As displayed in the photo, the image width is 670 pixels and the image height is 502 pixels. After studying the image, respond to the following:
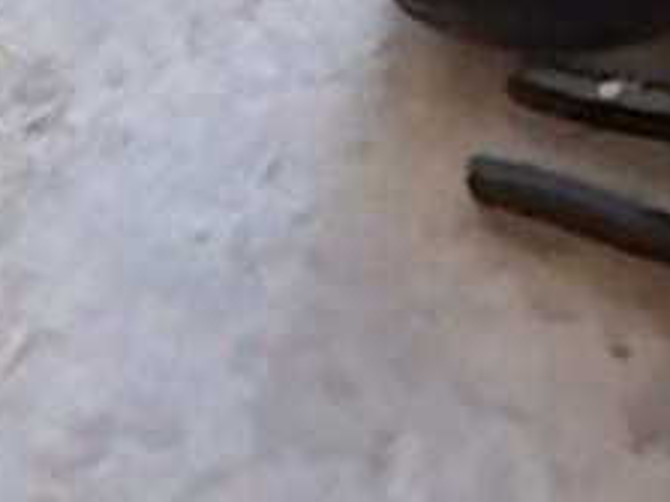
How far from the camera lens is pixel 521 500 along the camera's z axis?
0.615 m

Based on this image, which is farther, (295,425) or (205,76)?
(205,76)

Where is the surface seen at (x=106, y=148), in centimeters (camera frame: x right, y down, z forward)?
(-8.1, -3.6, 68.8)

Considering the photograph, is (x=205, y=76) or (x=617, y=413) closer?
(x=617, y=413)

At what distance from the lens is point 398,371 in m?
0.635

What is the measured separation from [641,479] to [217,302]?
15.2 centimetres

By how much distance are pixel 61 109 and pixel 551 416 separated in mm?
209

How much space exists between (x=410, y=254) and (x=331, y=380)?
52 mm

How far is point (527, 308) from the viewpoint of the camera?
0.640 metres

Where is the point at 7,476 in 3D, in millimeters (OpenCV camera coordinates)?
(-105, 72, 633)

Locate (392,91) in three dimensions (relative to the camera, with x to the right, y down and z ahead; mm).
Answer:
(20, -56, 682)

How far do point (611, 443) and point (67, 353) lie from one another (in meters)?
0.182

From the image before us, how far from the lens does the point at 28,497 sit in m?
0.628

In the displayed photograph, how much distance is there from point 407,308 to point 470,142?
6.6 centimetres

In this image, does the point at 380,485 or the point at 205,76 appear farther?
the point at 205,76

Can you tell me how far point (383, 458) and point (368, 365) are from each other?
0.105 feet

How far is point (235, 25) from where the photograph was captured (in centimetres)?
70.4

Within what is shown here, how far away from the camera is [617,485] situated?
0.612m

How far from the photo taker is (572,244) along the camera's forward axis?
2.134 feet

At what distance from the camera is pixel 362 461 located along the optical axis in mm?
624

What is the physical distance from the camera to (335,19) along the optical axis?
2.307ft
